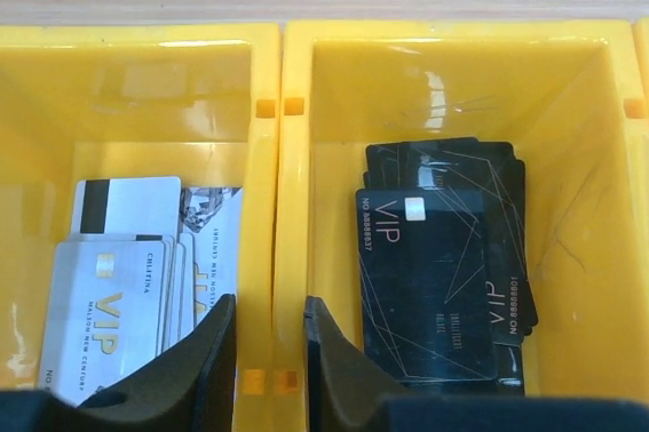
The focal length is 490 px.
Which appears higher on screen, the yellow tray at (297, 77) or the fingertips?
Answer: The yellow tray at (297, 77)
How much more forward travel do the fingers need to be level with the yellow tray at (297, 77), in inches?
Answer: Approximately 2.7 inches
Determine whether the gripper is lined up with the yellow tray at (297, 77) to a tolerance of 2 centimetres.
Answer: No
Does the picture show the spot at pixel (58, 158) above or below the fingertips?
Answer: Above
